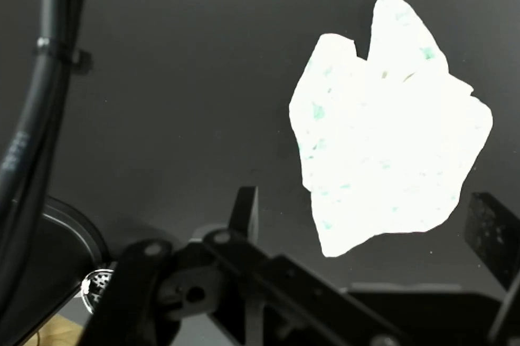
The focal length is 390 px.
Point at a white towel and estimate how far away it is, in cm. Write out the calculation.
Pixel: (389, 140)
Edge pixels: (310, 57), (439, 225)
Size in pixels = √((439 - 310)² + (225 - 57)²) = 212 px
Physical size ≈ 18.9 cm
Depth = focal length · physical size / size in pixels = 390 · 18.9 / 212 = 34.8 cm
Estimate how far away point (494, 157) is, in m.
0.333
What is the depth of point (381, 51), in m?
0.308
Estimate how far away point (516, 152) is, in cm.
32.8
